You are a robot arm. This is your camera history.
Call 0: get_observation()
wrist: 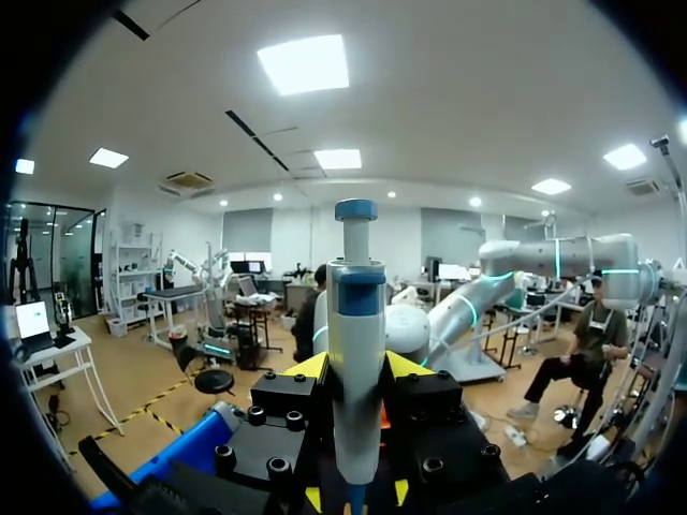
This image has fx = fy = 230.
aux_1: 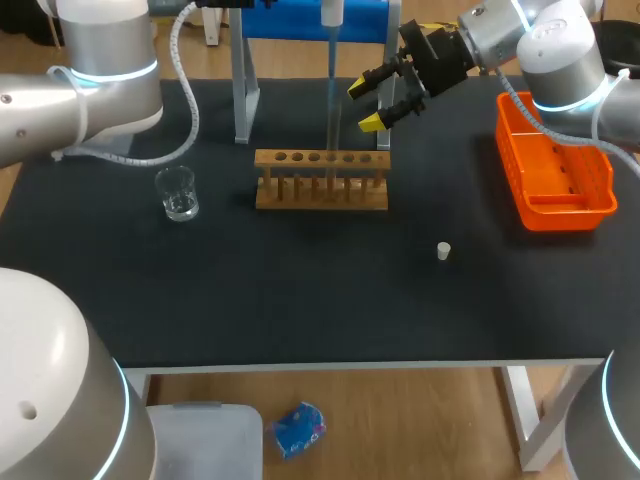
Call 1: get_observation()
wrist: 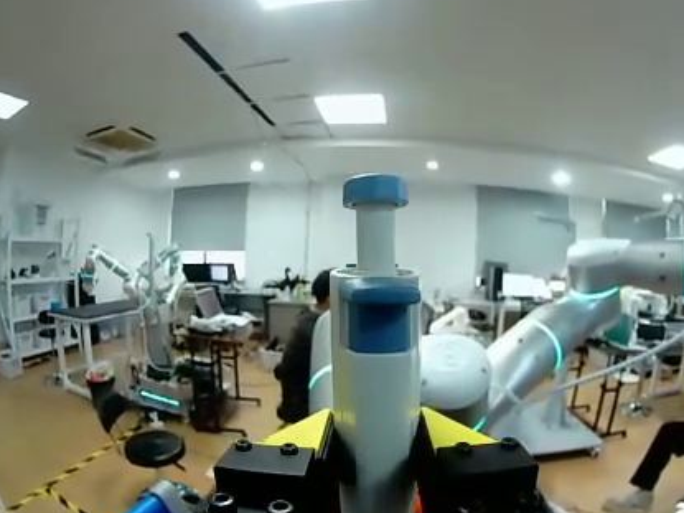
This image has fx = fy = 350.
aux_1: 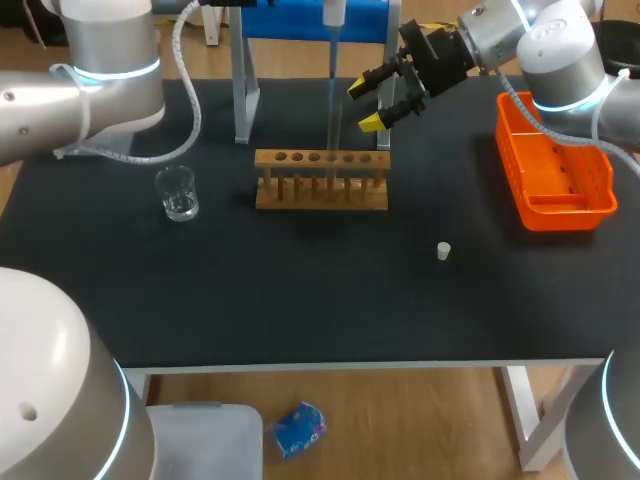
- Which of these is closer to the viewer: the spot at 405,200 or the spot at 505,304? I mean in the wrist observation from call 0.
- That's the spot at 505,304.
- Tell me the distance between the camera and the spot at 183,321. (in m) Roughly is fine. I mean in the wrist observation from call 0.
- I'd estimate 3.6 m.
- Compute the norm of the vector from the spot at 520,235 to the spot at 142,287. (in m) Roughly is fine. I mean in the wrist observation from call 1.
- About 5.2 m, straight-line.
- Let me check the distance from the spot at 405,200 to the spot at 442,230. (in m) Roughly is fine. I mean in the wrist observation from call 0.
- Best guess: 1.3 m.
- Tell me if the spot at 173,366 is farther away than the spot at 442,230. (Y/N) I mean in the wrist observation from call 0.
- N
